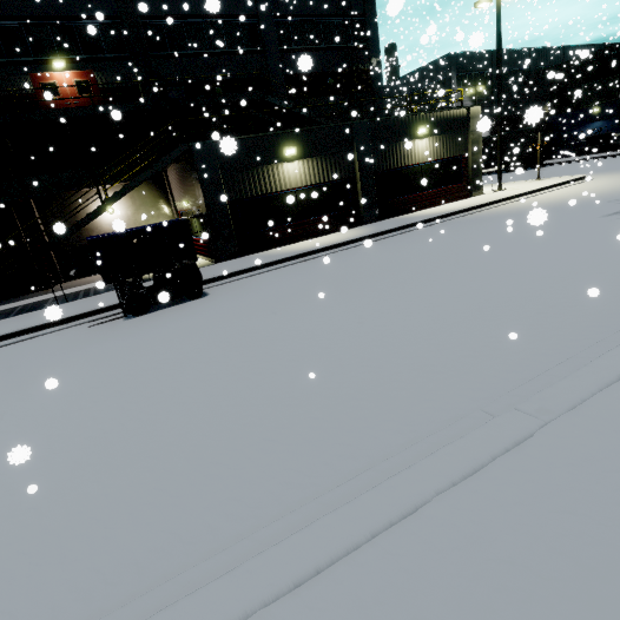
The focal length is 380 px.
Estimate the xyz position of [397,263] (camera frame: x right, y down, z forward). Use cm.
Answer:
(265, -142, 1174)

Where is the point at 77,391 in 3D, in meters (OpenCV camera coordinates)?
(-4.27, 1.50, 6.66)

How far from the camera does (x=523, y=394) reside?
4.40 meters

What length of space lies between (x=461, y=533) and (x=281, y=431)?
235 centimetres

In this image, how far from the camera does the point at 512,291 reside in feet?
25.6

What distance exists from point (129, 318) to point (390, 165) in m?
15.6

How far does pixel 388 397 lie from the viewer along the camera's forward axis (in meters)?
4.90

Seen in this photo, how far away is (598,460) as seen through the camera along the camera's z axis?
3130mm

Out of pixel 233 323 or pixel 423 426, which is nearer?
pixel 423 426

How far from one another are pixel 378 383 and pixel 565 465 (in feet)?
7.90

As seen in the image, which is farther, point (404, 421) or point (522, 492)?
point (404, 421)

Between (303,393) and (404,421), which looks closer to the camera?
(404,421)

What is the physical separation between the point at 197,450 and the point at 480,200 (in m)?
20.6

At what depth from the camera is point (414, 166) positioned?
21.3 meters

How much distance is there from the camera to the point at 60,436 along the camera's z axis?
17.3ft

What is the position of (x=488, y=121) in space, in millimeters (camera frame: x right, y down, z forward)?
(2395, -2537, 5280)

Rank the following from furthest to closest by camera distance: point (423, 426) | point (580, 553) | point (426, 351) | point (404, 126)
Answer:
point (404, 126) > point (426, 351) > point (423, 426) > point (580, 553)

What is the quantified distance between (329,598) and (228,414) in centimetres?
304

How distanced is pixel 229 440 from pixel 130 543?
150 cm

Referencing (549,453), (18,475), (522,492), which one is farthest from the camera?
(18,475)

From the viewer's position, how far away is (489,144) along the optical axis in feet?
138

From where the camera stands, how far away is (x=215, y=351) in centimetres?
739

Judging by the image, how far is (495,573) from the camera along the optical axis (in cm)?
239
